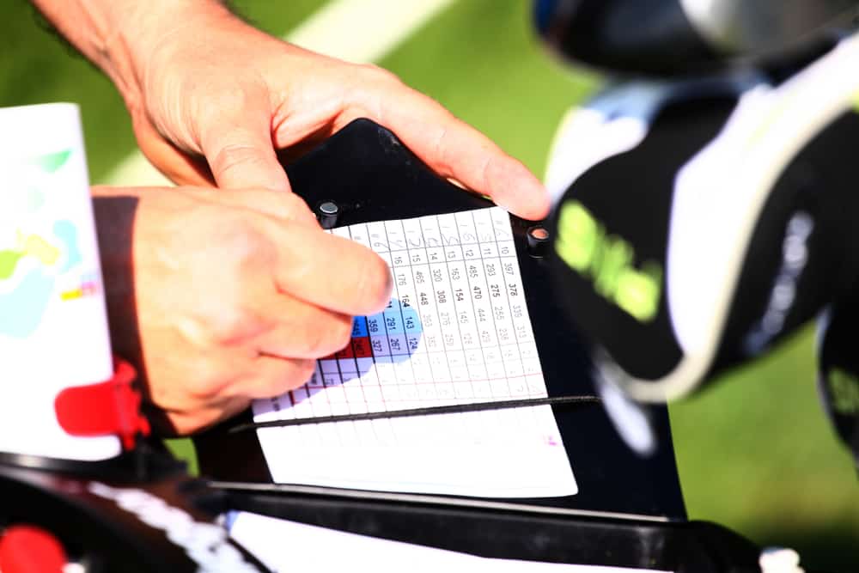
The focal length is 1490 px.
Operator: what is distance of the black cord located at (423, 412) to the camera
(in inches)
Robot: The depth is 24 inches.
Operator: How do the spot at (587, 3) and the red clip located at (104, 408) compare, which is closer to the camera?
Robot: The spot at (587, 3) is closer to the camera.
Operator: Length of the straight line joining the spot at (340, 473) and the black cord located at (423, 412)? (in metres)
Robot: Looks like 0.04 metres.
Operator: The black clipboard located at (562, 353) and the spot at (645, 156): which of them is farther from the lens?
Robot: I think the black clipboard located at (562, 353).
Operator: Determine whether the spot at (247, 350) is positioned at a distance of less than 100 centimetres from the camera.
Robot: Yes.
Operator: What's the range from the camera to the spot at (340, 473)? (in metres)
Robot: 0.60 metres.
